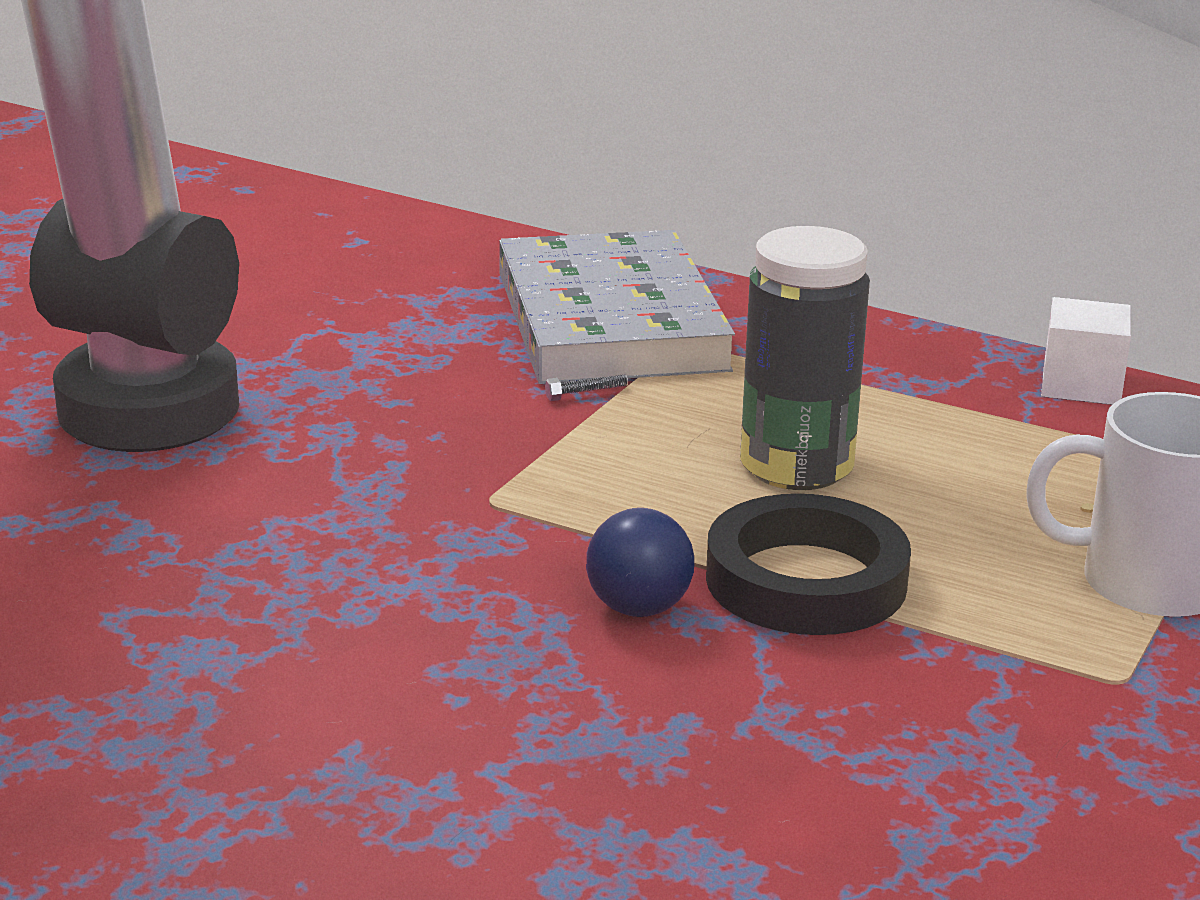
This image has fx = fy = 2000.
What does the ball @ (640, 562) measure across? (Unit: cm)
5.6
Tell me how wide the block @ (1086, 351) is. (Unit: cm)
5.1
Now find how far the ball @ (640, 562) is from the jar @ (804, 357). (Unit: cm)
18.1
Judging by the image, how wide do you think the jar @ (804, 357) is? (Unit: cm)
6.6
